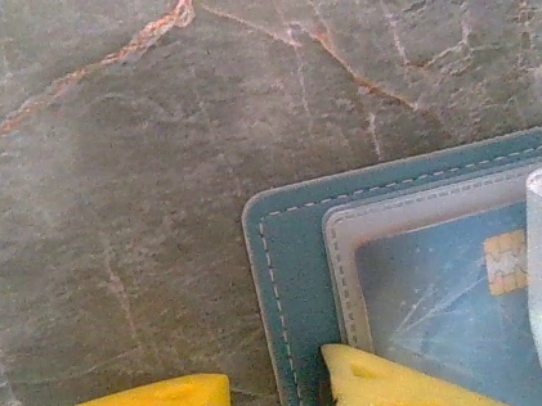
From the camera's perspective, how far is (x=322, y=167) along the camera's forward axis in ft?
0.293

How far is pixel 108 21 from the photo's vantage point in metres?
0.077

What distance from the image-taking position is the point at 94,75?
0.078m

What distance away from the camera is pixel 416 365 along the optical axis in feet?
0.333

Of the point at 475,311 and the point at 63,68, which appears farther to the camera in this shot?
the point at 475,311

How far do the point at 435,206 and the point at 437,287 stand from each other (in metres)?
0.016

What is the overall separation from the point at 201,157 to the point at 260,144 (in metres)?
0.010

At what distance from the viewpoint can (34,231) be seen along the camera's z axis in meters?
0.081

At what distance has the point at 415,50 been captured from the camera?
0.292 feet

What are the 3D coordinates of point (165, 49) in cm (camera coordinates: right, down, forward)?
(-1.7, -2.5, 8.0)

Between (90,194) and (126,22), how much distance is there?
2.8cm

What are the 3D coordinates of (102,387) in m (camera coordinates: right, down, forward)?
(-0.029, 0.032, 0.088)

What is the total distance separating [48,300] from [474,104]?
83 mm

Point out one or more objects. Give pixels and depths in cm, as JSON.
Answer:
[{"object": "table", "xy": [113, 70], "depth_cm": 7.8}, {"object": "card holder", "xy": [286, 264], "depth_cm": 9.1}]

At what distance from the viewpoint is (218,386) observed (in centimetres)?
8.8

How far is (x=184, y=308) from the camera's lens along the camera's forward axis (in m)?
0.089
